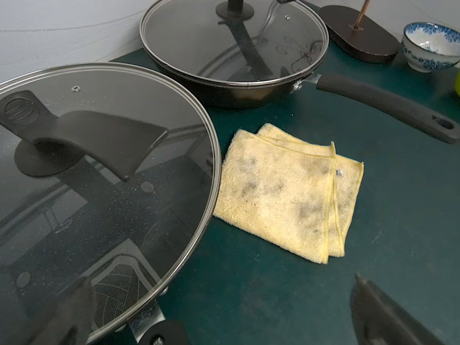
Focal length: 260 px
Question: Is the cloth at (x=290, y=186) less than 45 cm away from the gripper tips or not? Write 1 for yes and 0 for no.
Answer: 1

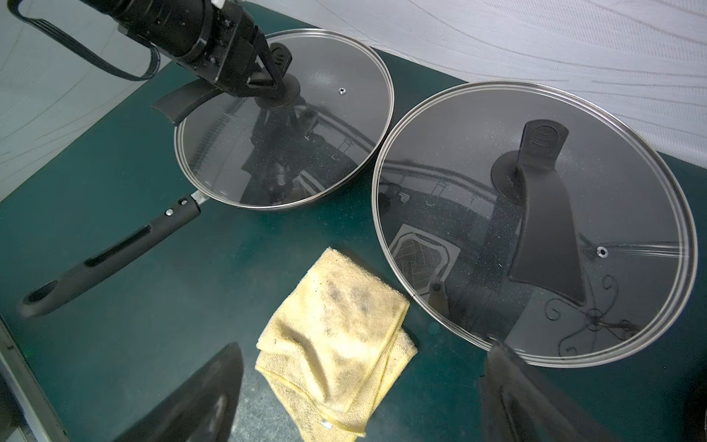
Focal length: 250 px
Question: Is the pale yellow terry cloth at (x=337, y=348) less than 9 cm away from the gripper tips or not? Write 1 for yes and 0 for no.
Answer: 0

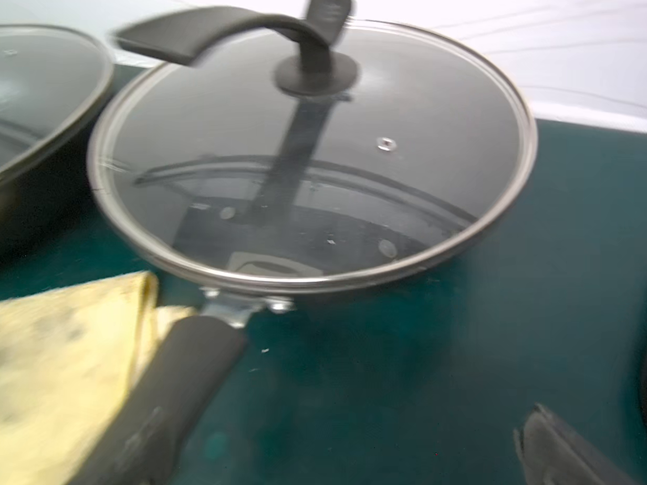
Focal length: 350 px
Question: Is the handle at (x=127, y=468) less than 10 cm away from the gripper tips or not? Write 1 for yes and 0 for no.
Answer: 1

